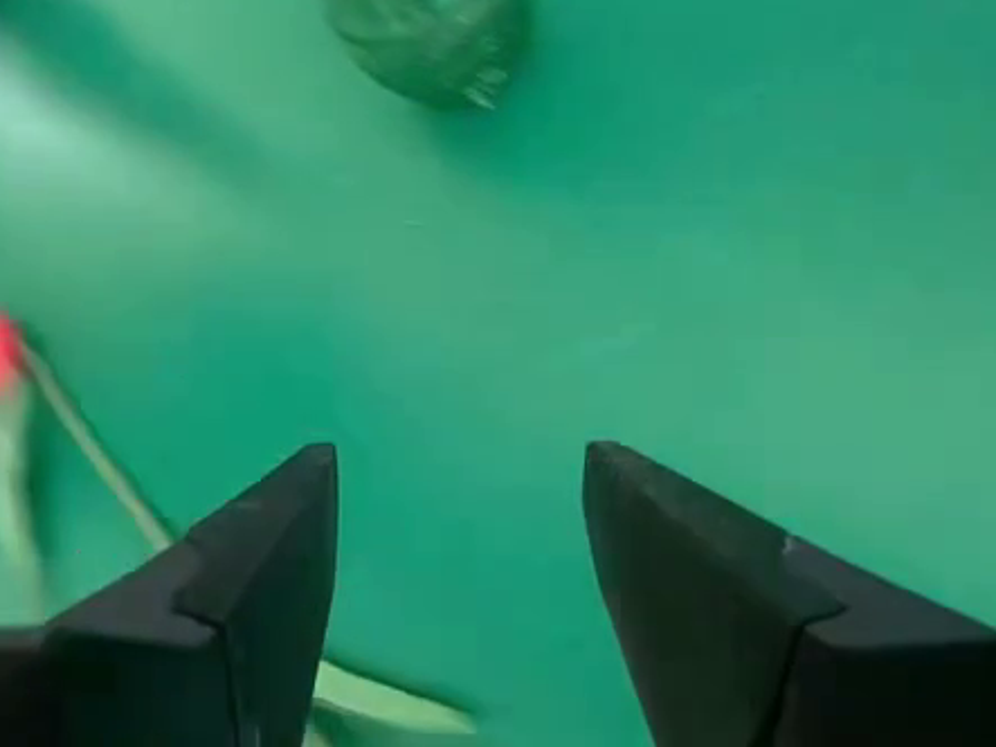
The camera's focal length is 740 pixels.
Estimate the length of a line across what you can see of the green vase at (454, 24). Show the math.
Actual span ~ 7.1 cm
Edges: (331, 24), (529, 24)
Span in pixels = 529 - 331 = 198 px
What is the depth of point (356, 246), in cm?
30.4
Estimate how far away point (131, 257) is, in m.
0.372
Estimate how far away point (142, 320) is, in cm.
35.6
